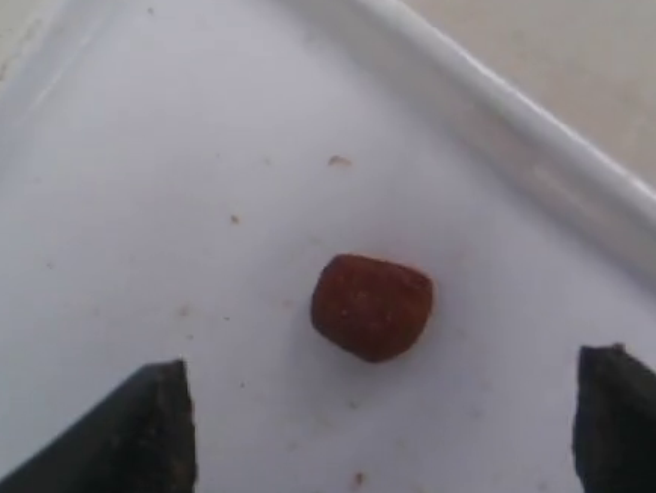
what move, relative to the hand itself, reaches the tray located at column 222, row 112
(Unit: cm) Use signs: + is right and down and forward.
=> [-4, -3, 10]
